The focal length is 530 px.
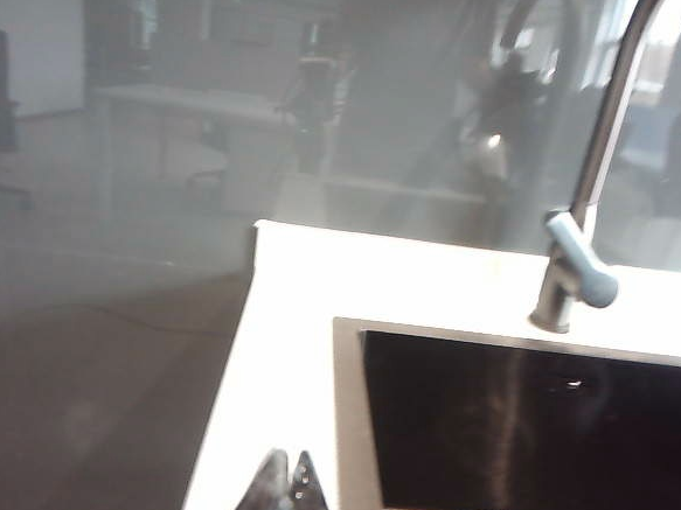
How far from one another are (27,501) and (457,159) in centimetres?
71.8

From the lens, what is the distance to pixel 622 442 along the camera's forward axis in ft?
1.772

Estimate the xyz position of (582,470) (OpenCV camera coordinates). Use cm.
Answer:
(24.9, 22.3, 54.8)

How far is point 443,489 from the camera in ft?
1.792

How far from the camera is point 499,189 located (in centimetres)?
62.2

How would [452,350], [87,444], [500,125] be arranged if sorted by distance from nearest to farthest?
[452,350]
[500,125]
[87,444]

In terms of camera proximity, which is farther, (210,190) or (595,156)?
(210,190)

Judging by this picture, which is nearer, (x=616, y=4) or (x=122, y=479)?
(x=616, y=4)

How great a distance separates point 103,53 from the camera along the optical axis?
54.9cm

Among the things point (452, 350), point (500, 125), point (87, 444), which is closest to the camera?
point (452, 350)

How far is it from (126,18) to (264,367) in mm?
382

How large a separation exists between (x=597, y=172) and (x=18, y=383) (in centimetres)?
70.7

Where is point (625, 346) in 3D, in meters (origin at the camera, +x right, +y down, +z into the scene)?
(0.300, 0.096, 0.559)

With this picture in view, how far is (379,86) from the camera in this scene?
0.580 m

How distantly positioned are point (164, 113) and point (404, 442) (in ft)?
1.394

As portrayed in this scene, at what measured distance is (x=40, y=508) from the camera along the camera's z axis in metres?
0.719

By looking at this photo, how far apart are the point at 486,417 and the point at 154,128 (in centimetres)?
45.8

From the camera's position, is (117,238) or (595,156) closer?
(595,156)

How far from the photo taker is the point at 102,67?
1.813 feet

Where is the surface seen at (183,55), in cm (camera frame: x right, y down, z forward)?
(-16.2, -20.7, 55.5)

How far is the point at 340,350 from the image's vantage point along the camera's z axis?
17.89 inches

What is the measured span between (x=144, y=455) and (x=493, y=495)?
444mm

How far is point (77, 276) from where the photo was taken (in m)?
0.620
